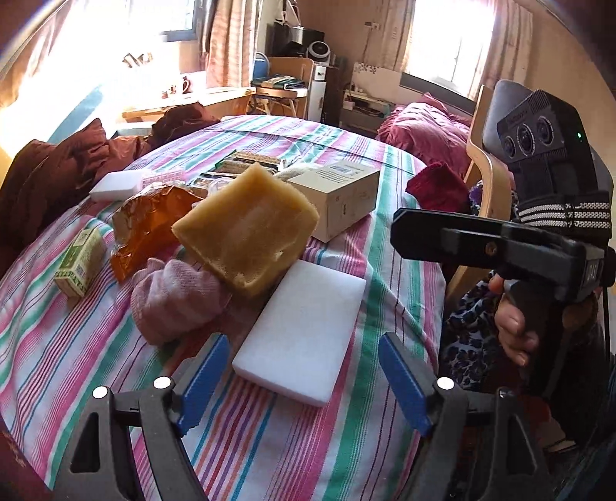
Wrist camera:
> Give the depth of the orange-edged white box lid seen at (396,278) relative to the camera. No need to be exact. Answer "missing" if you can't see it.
missing
> does the spot at pixel (345,460) sit further than 20 cm away from the lens
no
> Let me know the depth of the striped cloth seen at (292,442). No need to be exact. Answer "missing" if you can't see it.
roughly 11 cm
> Find a wooden chair. Give the pixel, then the depth in cm. Answer "missing" if you can't see it.
(487,180), 21 cm
